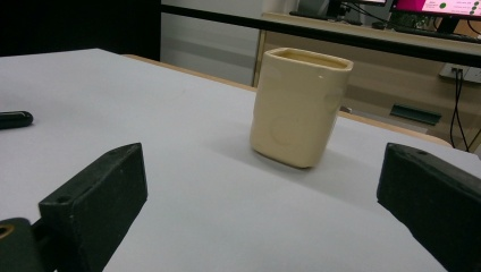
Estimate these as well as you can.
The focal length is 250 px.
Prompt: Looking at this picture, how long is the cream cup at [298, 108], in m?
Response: Approx. 0.131 metres

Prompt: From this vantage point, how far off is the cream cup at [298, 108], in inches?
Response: Approx. 9.0 inches

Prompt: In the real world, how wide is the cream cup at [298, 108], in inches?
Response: Approx. 3.1 inches

